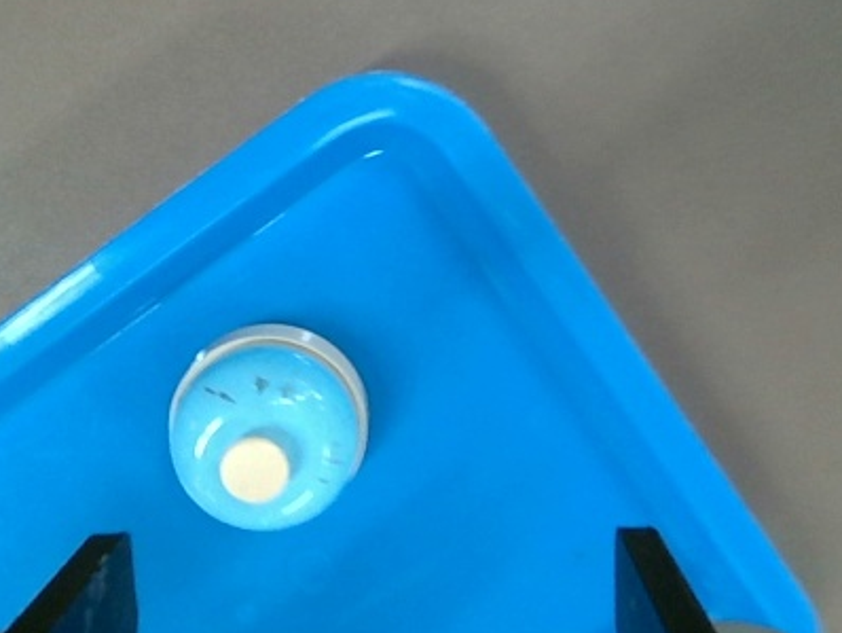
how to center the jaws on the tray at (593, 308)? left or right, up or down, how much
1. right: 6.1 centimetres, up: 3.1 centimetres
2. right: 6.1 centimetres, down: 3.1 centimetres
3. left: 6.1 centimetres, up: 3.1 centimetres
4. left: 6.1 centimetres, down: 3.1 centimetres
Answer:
1
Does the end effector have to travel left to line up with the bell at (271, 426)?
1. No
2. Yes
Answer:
2
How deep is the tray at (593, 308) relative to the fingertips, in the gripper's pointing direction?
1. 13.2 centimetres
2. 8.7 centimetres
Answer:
2
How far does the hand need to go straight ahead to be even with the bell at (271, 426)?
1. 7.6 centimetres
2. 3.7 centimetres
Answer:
1
